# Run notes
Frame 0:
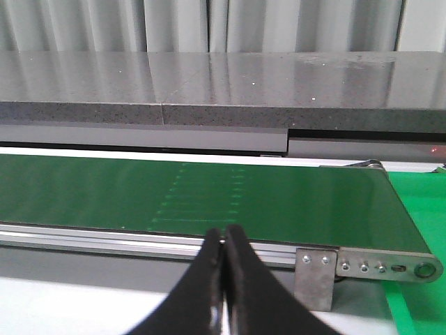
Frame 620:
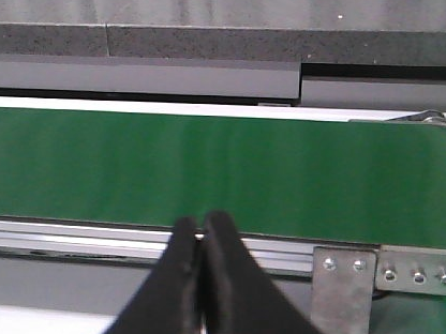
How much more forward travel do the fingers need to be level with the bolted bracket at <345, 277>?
Around 0.149 m
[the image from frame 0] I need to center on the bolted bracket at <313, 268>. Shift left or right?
Right
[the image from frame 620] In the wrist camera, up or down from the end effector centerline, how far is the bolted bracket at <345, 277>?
Down: 0.122 m
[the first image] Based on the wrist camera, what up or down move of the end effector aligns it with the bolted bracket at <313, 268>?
Down: 0.123 m
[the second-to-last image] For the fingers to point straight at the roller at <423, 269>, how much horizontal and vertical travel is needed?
Right: 0.161 m / down: 0.113 m
